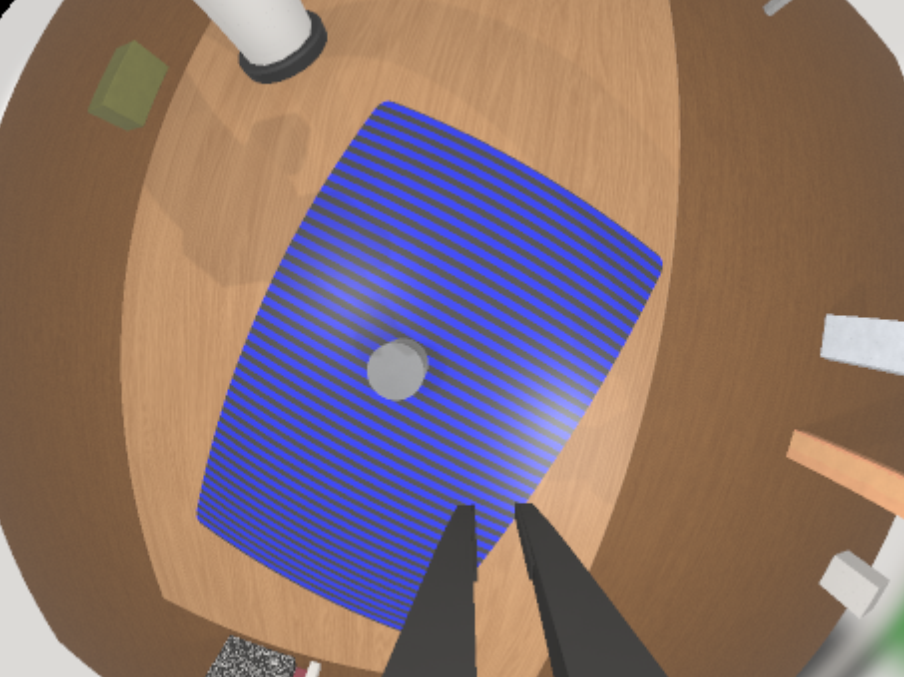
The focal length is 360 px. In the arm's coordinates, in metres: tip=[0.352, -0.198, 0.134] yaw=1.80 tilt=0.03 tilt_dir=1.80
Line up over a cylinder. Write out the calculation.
Cylinder: at (398, 368)
Going straight down, the gripper lands at: (472, 404)
Offset right in the picture ≈ -0.051 m
Offset up in the picture ≈ 0.037 m
Picture right, in the arm's axes = (cos(yaw), sin(yaw)) = (cos(1.80), sin(1.80)) = (-0.227, 0.974)
Picture up, in the arm's axes = (-sin(yaw), cos(yaw)) = (-0.974, -0.227)
Move = offset right * picture right + offset up * picture up = -0.051 * (-0.227, 0.974) + 0.037 * (-0.974, -0.227) = (-0.024, -0.058) m
Target = tip + move = (0.352, -0.198) + (-0.024, -0.058) = (0.328, -0.256) m
Length of the move = sqrt((-0.024)^2 + (-0.058)^2) = 0.063 m
Lined up to begin with (within 0.02 m)? 0.063 >= 0.02, so no
